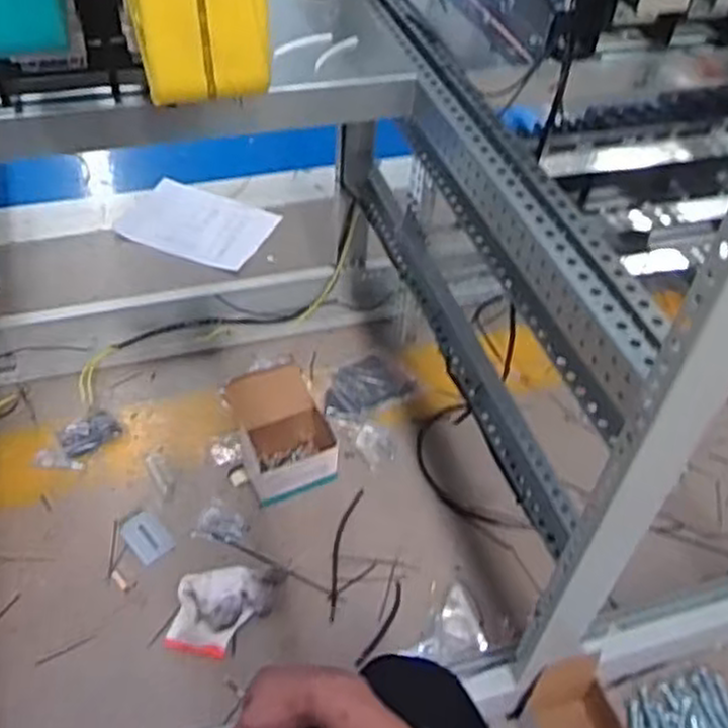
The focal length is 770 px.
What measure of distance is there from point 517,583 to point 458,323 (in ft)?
1.288

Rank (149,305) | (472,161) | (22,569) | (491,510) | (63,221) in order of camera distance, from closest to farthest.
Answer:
1. (472,161)
2. (22,569)
3. (491,510)
4. (149,305)
5. (63,221)

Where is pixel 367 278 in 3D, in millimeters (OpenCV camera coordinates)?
(7, -167, 1499)

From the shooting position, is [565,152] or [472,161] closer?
[472,161]

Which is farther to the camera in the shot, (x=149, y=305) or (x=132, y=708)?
(x=149, y=305)

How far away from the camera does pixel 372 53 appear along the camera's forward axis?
0.897 meters

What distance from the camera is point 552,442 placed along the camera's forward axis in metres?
1.210

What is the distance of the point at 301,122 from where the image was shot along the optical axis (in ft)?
2.873

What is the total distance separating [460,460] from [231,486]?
1.219 feet

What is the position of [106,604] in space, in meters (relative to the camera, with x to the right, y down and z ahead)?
(-0.351, 0.328, 1.048)

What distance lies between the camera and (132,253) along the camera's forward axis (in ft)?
5.230

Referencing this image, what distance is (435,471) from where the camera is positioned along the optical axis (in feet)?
4.170

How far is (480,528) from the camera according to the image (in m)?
1.180

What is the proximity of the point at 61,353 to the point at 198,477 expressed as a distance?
1.223 feet

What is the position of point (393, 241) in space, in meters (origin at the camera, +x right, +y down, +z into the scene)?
(0.047, -0.195, 1.217)

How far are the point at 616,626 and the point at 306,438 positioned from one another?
1.754ft

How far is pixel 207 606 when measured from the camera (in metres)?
1.043

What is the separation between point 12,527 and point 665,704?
3.096 ft

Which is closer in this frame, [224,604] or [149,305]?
[224,604]

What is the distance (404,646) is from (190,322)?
0.695 m

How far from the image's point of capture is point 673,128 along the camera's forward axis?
3.811ft

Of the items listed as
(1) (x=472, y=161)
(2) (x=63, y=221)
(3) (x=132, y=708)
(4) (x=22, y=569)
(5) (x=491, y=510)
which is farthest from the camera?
(2) (x=63, y=221)

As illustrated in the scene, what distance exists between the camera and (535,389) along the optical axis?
1.226m
